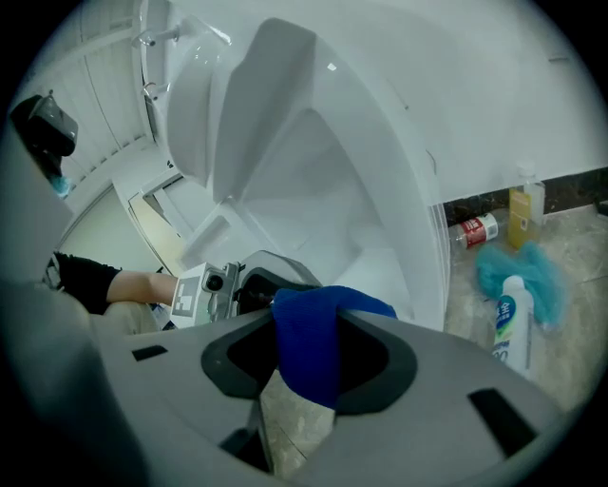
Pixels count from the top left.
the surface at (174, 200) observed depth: 601 mm.
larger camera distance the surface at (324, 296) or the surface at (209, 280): The surface at (209, 280).
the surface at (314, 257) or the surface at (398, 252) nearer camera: The surface at (398, 252).
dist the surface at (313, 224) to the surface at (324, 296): 279 mm.
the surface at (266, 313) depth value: 89 mm.
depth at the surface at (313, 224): 363 mm.
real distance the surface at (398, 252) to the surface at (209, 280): 201 mm.
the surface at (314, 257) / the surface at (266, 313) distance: 284 mm.
